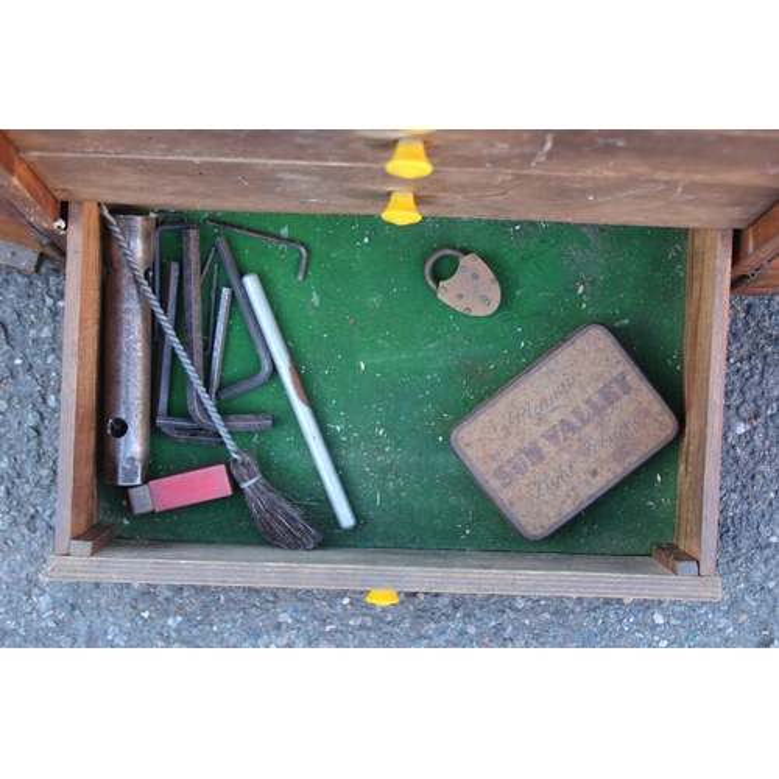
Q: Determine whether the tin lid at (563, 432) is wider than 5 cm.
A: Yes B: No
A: A: Yes
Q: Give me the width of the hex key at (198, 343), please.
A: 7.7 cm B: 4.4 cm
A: B: 4.4 cm
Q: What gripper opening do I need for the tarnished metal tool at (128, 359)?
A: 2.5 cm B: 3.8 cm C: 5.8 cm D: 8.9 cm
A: A: 2.5 cm
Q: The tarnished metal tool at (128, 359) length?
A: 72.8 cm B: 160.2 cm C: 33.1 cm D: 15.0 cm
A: D: 15.0 cm
